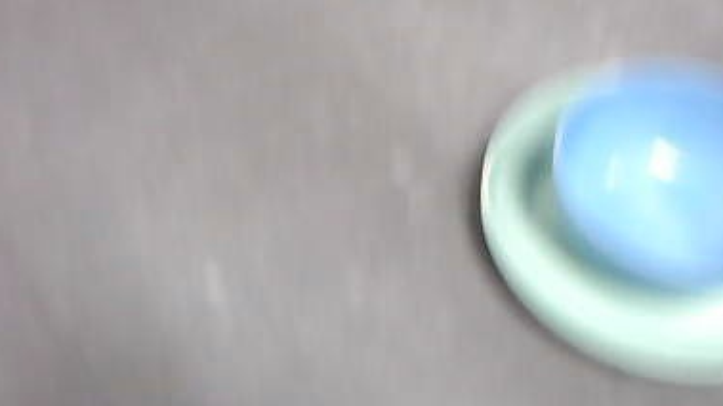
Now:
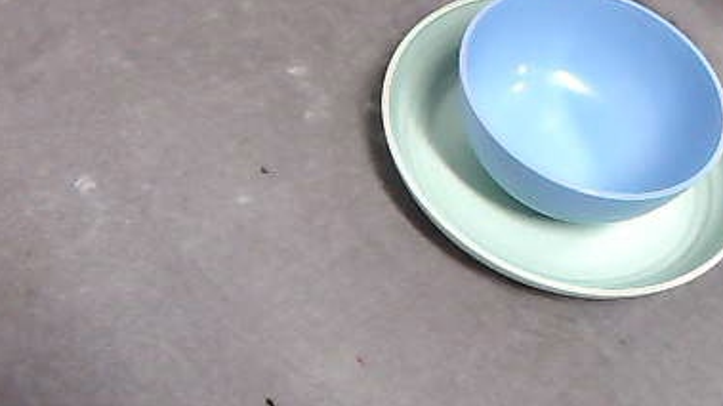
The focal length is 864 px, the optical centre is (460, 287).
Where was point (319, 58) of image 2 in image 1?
[421, 157]
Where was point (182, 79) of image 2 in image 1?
[299, 187]
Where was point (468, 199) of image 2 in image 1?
[567, 280]
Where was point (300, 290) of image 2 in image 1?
[411, 376]
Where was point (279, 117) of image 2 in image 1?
[386, 215]
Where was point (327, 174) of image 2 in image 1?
[432, 265]
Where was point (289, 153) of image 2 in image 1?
[396, 248]
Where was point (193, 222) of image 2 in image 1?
[312, 317]
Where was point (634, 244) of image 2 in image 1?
out of view
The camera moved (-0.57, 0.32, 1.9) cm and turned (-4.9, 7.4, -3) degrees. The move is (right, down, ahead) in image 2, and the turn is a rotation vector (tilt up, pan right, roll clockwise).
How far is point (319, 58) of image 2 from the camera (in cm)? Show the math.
In image 1: (421, 157)
Lens distortion: small
With the camera's turn undone = (421, 157) rotated by (4.9, -7.4, 3) degrees = (315, 73)
Parallax in y = 73 - 58 = 15 px
Pixels from centre = 73 - 287 = -214 px
Depth = (focal length · move down - pixels from centre · move ahead) / parallax = (864 · 0.32 - (-214) · 1.9) / 15 = (276.48 - (-406.6)) / 15 = 683.08 / 15 = 45.5 cm
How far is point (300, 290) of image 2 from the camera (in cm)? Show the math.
In image 1: (411, 376)
Lens distortion: small
With the camera's turn undone = (411, 376) rotated by (4.9, -7.4, 3) degrees = (295, 297)
Parallax in y = 297 - 290 = 7 px, too small to triangulate
Depth ≈ 39.0 cm
